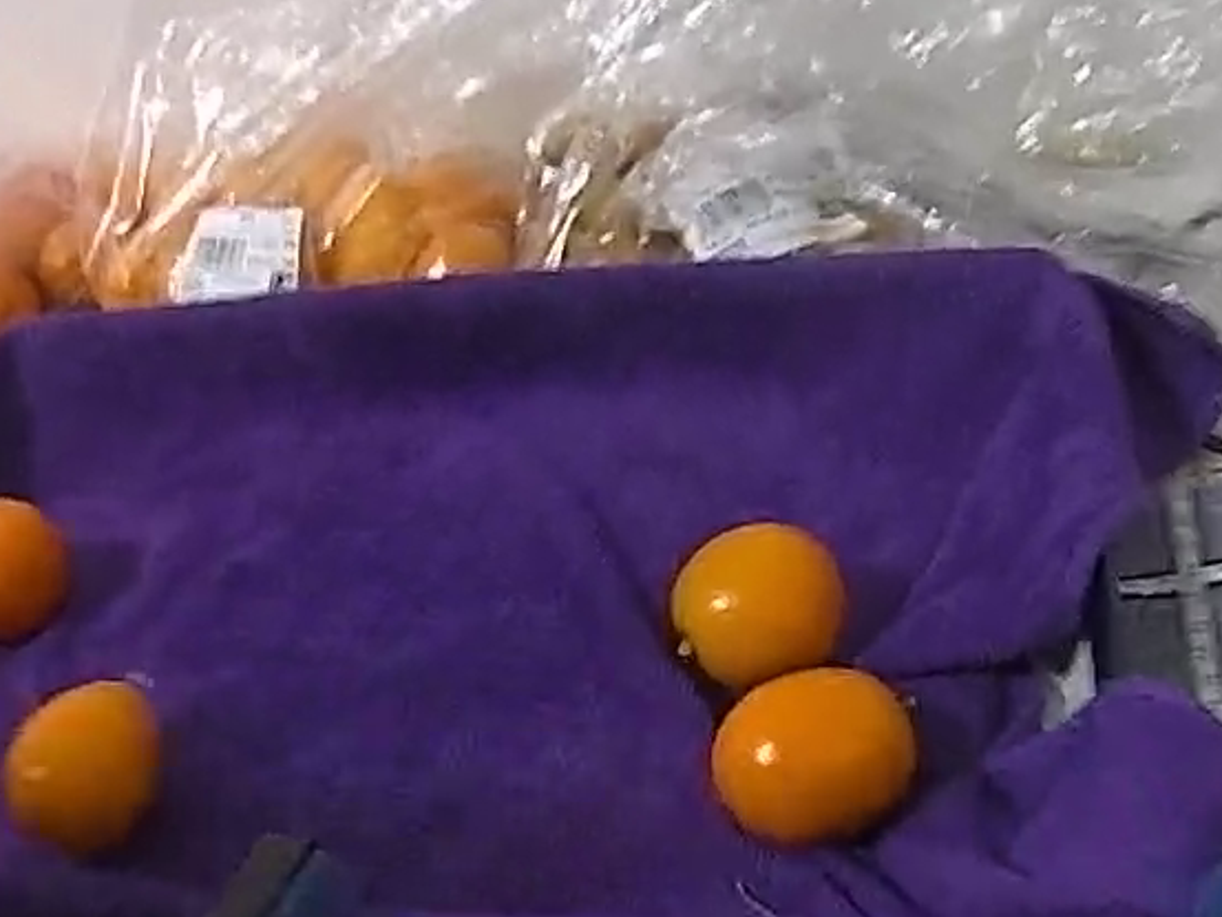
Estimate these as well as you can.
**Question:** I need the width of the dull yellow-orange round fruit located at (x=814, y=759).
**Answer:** 36 millimeters

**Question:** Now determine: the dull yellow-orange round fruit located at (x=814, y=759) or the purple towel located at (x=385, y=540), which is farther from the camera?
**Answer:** the purple towel

